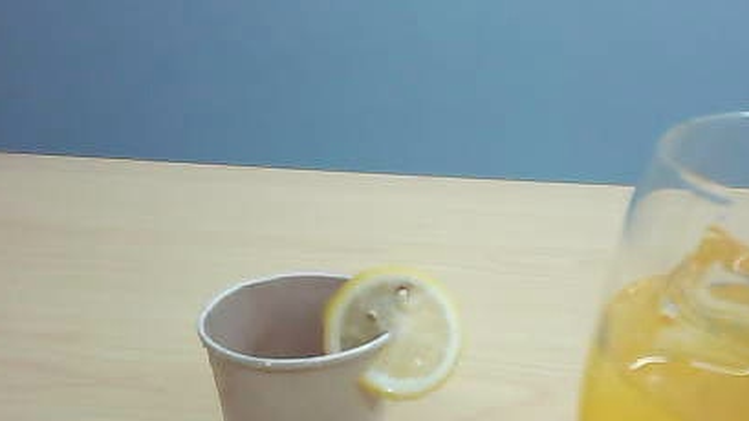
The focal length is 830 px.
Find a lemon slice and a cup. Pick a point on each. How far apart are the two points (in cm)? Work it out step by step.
Lemon slice: pixel (394, 301), depth ≈ 30.7 cm
Cup: pixel (301, 420), depth ≈ 29.6 cm
Offset across the image ≈ 5.4 cm
Depth offset = 30.7 - 29.6 = 1.1 cm
Total distance = √(offset across the image² + depth offset²) = √(5.4² + 1.1²) = 5.5 cm
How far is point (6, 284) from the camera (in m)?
0.544
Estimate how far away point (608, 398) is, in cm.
14.8
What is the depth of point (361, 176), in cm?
77.4
